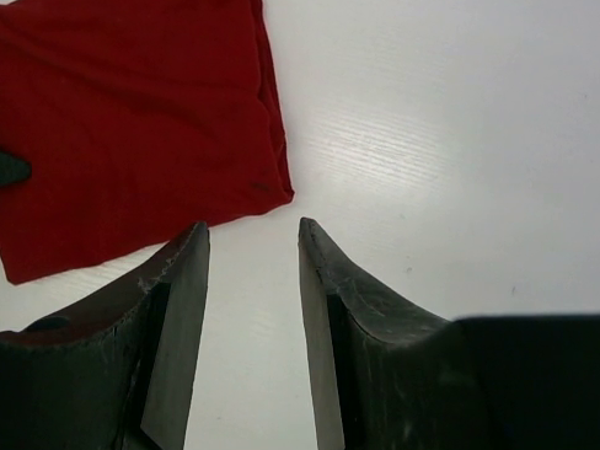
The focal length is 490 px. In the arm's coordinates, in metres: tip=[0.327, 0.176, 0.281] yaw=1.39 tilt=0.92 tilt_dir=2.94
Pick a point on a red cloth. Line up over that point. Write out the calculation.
Red cloth: at (129, 84)
Spot straight below the gripper: (259, 206)
Gap right in the image ≈ -0.099 m
Gap up in the image ≈ 0.095 m
Image right, in the arm's axes = (cos(yaw), sin(yaw)) = (cos(1.39), sin(1.39)) = (0.180, 0.984)
Image up, in the arm's axes = (-sin(yaw), cos(yaw)) = (-0.984, 0.180)
Move = gap right × image right + gap up × image up = -0.099 × (0.180, 0.984) + 0.095 × (-0.984, 0.180) = (-0.111, -0.080) m
Goal = tip + move = (0.327, 0.176) + (-0.111, -0.080) = (0.216, 0.096) m
Length of the move = √((-0.111)² + (-0.080)²) = 0.137 m
Lined up before the move (within 0.02 m)? 0.137 ≥ 0.02, so no
